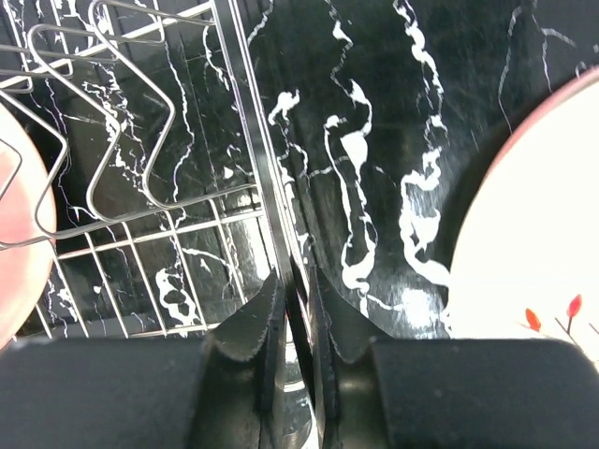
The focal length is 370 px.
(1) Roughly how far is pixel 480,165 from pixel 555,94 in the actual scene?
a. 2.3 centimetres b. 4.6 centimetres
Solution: b
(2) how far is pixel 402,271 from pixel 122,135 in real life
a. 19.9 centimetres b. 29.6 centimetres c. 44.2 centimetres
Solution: a
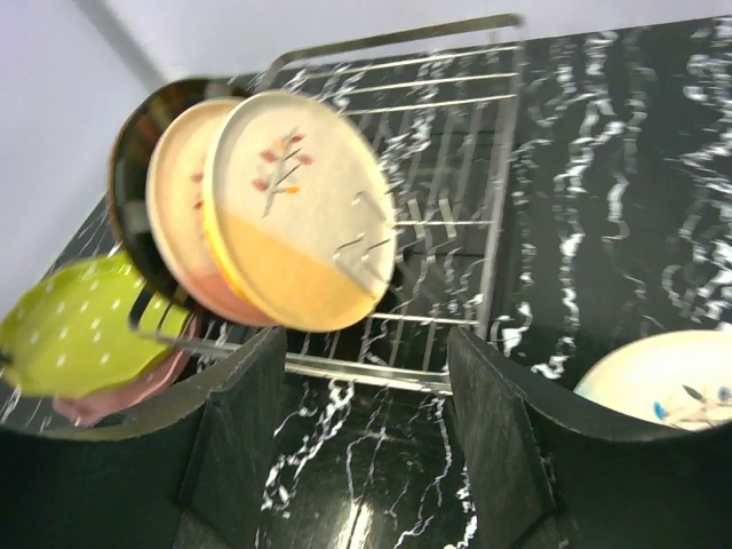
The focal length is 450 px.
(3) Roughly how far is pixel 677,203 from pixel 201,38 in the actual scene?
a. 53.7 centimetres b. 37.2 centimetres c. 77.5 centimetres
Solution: c
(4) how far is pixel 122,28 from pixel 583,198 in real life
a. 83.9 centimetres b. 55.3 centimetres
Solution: a
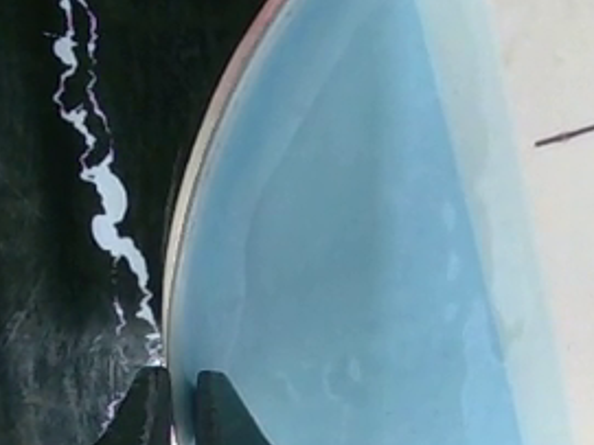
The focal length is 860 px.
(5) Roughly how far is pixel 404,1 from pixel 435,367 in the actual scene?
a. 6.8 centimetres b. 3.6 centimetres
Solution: a
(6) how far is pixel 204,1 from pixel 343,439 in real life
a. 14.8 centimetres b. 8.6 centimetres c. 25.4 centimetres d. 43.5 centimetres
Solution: b
